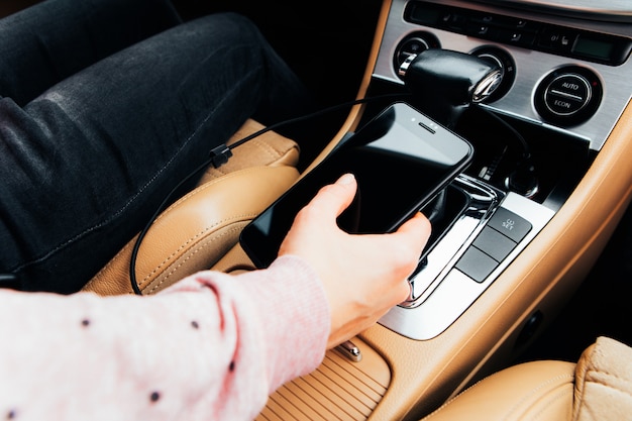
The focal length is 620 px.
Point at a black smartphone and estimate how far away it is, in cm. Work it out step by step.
Position in the image: (381, 177)
Endpoints: (241, 243), (459, 136)
Apparent size = √((459 − 241)² + (243 − 136)²) = 243 px
True size ≈ 12.8 cm
Depth = focal length × true size / apparent size = 620 × 12.8 / 243 = 32.7 cm
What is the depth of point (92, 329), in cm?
22.1
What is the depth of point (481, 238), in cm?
33.6
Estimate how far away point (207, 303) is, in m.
0.24
